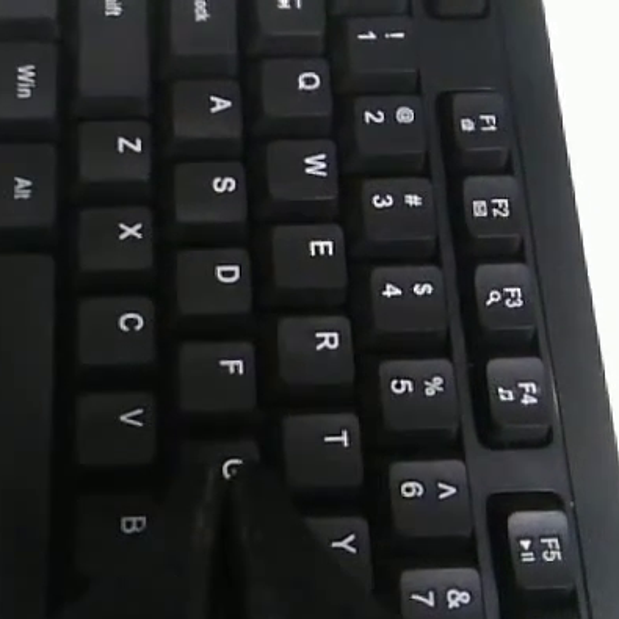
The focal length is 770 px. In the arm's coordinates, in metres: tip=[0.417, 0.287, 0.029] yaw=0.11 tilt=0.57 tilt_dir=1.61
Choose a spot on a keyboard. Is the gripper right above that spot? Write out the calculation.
Keyboard: at (226, 234)
Spot straight below the gripper: (215, 554)
Gap right in the image ≈ 0.002 m
Gap up in the image ≈ 0.062 m
Image right, in the arm's axes = (cos(yaw), sin(yaw)) = (cos(0.11), sin(0.11)) = (0.994, 0.110)
Image up, in the arm's axes = (-sin(yaw), cos(yaw)) = (-0.110, 0.994)
Move = gap right * image right + gap up * image up = 0.002 * (0.994, 0.110) + 0.062 * (-0.110, 0.994) = (-0.005, 0.062) m
Goal = tip + move = (0.417, 0.287) + (-0.005, 0.062) = (0.412, 0.349) m
Length of the move = sqrt((-0.005)^2 + 0.062^2) = 0.062 m
Lined up (within 0.02 m)? 0.062 >= 0.02, so no
